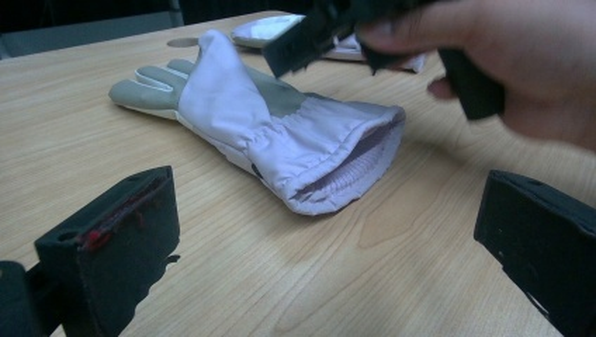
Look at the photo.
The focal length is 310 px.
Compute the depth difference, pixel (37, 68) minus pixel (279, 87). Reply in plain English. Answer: The gap is 4.6 inches.
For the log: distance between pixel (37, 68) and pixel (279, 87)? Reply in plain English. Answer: ~12.4 inches
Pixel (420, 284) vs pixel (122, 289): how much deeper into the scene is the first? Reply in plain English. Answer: Around 3.1 inches, I think.
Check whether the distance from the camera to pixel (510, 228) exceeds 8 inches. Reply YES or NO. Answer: NO
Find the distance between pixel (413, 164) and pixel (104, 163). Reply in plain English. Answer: Best guess: 8.5 inches.
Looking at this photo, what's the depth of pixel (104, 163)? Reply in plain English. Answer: About 8.2 inches from the camera.
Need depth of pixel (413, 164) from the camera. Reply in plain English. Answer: Estimated at 8.4 inches.
